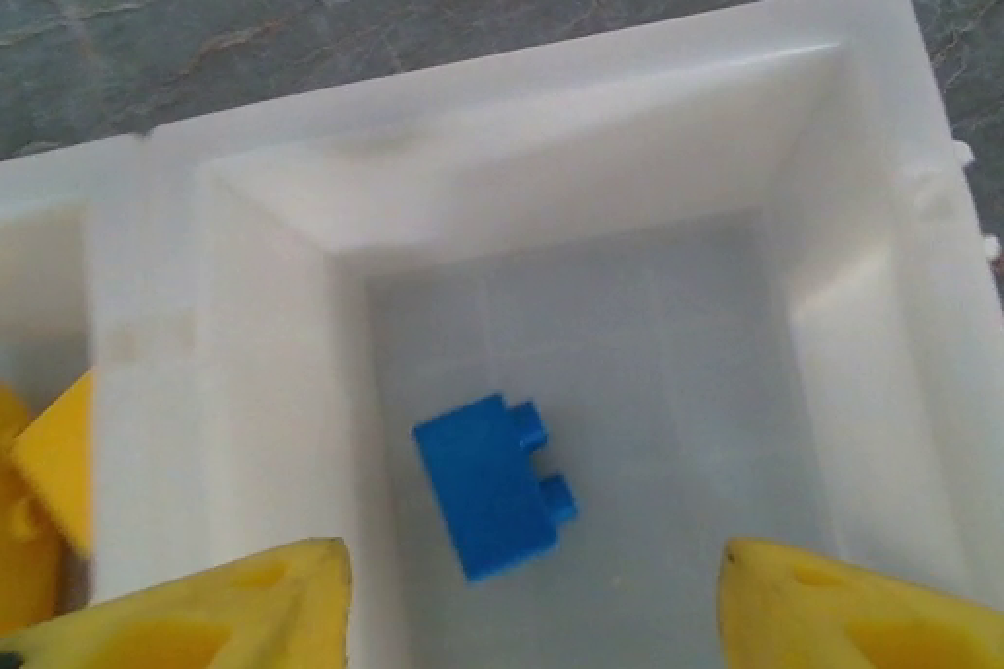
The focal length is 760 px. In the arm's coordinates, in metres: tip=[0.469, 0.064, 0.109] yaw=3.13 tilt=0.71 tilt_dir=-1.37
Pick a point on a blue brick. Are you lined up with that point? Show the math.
Blue brick: pixel (491, 489)
Where the gripper would land, going straight down: (598, 527)
Gap right in the image ≈ -0.018 m
Gap up in the image ≈ 0.010 m
Image right, in the arm's axes = (cos(yaw), sin(yaw)) = (cos(3.13), sin(3.13)) = (-1.000, 0.012)
Image up, in the arm's axes = (-sin(yaw), cos(yaw)) = (-0.012, -1.000)
Move = gap right × image right + gap up × image up = -0.018 × (-1.000, 0.012) + 0.010 × (-0.012, -1.000) = (0.018, -0.010) m
Goal = tip + move = (0.469, 0.064) + (0.018, -0.010) = (0.487, 0.054) m
Distance to move = √(0.018² + (-0.010)²) = 0.021 m
Lined up (within 0.02 m)? 0.021 ≥ 0.02, so no
